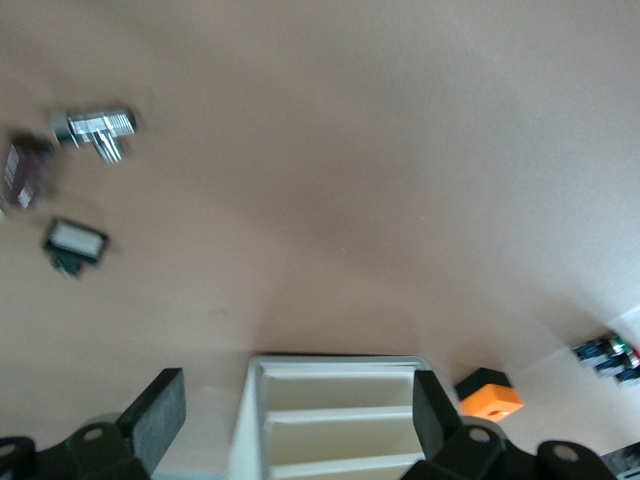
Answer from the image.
1. 100 cm: is the spot at pixel [494, 163] farther than that from the camera?
no
2. So how far away from us is the spot at pixel [270, 159] in this picture?
35.9 cm
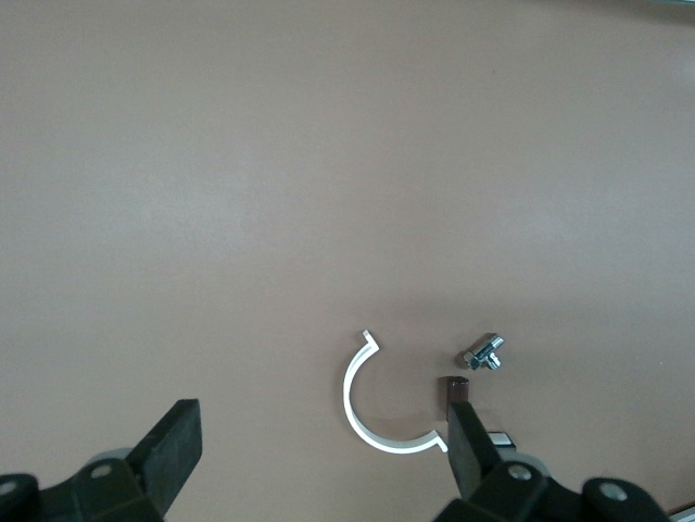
3. 40 cm: is the spot at pixel [490, 270] farther than that from the camera?
yes
4. So how far away from us is the spot at pixel [520, 225] in this picture?
59.3 cm
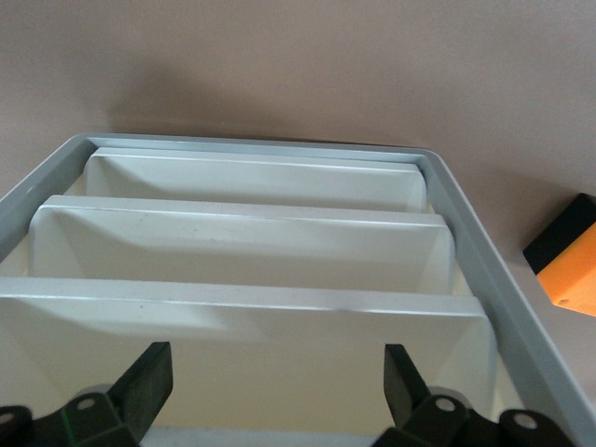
5. 10 cm: is the spot at pixel [180, 157] farther than that from the camera?
yes
6. So how far away from us is the spot at pixel [540, 65] in this picture?
24.2 cm
